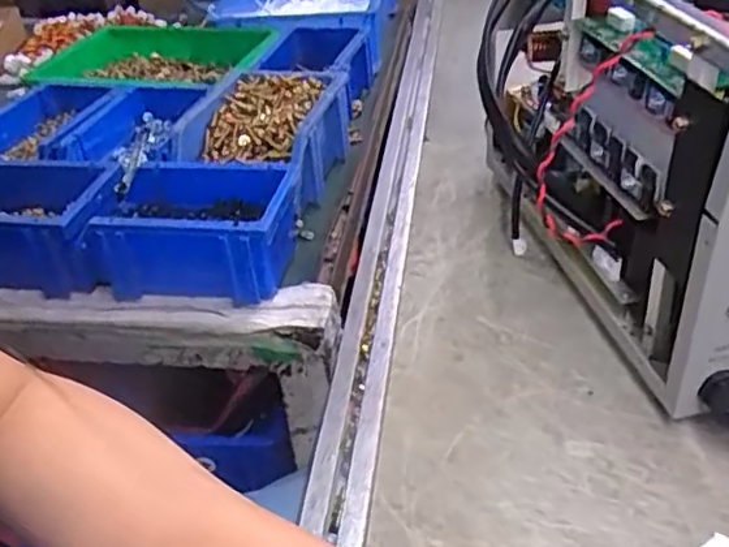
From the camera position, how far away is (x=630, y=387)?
50.6 cm

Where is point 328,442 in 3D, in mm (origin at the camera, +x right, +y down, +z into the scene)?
(-23, 111, 497)

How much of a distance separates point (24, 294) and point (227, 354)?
0.568 ft

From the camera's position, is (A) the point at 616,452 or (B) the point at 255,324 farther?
(B) the point at 255,324

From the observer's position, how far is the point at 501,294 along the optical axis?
598 mm

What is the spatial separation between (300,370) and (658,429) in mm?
248

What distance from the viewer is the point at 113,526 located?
1.083 ft

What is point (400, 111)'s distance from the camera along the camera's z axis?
90.5cm

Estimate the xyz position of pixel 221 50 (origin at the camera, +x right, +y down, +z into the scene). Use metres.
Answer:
(-0.175, -0.274, 0.929)

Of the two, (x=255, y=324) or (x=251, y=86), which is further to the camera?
(x=251, y=86)

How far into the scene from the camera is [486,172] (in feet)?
2.520

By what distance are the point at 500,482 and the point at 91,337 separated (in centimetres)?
32.1

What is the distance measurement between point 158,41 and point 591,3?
605 mm

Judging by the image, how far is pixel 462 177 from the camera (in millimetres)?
764

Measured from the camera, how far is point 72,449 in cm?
34.1

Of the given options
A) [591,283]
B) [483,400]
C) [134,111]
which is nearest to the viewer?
[483,400]

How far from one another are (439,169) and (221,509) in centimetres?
51.6

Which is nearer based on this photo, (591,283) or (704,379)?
(704,379)

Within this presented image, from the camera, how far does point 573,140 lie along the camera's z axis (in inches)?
22.80

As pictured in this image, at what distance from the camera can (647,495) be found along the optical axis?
17.41 inches

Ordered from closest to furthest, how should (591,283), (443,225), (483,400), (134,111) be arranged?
(483,400) → (591,283) → (443,225) → (134,111)

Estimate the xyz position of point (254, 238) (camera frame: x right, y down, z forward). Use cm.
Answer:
(-7.7, -2.4, 53.0)

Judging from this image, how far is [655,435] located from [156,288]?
0.370 metres
